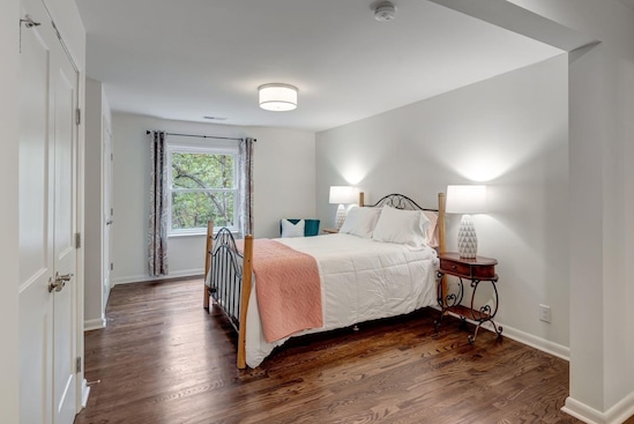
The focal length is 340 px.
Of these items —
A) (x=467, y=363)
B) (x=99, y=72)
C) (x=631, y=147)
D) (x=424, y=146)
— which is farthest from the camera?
(x=424, y=146)

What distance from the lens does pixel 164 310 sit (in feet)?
12.6

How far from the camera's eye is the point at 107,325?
3392 millimetres

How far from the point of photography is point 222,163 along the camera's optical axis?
18.7 ft

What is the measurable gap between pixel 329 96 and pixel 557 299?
294 cm

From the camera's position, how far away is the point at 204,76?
10.7 ft

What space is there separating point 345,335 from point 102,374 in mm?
1945

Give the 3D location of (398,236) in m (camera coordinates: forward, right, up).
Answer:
(3.73, 0.89, -0.26)

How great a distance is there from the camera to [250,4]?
2.00 meters

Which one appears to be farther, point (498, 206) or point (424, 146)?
point (424, 146)

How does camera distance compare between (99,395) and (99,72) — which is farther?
(99,72)

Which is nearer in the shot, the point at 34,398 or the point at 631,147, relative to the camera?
the point at 34,398

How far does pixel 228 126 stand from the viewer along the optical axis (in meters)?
5.59

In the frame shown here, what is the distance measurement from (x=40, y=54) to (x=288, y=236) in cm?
460

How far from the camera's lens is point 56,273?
155cm

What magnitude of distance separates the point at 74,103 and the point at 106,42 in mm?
908

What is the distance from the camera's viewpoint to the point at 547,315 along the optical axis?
2.84 metres

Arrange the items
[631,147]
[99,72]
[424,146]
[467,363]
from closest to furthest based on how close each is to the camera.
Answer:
[631,147]
[467,363]
[99,72]
[424,146]

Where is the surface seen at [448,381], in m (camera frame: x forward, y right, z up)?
(2.39, 0.91, -1.18)

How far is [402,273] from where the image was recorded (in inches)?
133

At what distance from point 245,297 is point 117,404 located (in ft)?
3.27

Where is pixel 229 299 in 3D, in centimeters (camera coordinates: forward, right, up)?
(320, -81, -81)

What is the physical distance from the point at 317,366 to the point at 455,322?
1.64m
